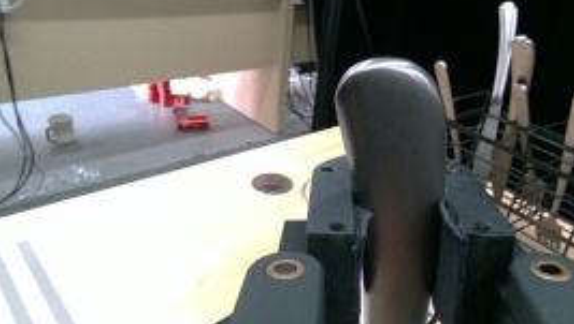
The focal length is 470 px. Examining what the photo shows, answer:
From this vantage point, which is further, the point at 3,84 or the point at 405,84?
the point at 3,84

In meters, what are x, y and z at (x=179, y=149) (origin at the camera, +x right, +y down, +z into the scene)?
(-0.441, -0.053, 2.031)

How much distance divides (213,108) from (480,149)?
6.922ft

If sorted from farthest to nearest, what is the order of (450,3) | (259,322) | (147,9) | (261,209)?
(147,9) > (450,3) > (261,209) > (259,322)

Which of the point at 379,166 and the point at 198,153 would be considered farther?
the point at 198,153

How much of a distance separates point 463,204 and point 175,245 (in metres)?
0.40

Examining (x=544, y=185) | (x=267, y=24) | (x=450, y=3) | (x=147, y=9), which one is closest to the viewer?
(x=544, y=185)

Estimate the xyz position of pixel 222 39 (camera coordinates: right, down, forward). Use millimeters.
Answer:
(-243, -475, 1871)

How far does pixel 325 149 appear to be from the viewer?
653 millimetres

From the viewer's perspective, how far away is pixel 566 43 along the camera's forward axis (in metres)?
1.06

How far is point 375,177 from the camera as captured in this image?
8.5 cm

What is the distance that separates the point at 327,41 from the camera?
5.419ft

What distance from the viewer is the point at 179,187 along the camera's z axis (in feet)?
1.79

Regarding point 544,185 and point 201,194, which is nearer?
point 544,185

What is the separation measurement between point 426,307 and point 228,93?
2454 millimetres

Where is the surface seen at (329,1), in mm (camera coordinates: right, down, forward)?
(150, -548, 1591)

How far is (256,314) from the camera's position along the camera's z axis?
0.206 feet

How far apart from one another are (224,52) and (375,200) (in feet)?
6.17

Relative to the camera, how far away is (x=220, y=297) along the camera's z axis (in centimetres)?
39.7

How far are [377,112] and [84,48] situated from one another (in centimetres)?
166.0

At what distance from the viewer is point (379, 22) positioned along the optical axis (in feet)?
5.11

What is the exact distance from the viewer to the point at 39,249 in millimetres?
440

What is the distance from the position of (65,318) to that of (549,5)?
118.5cm
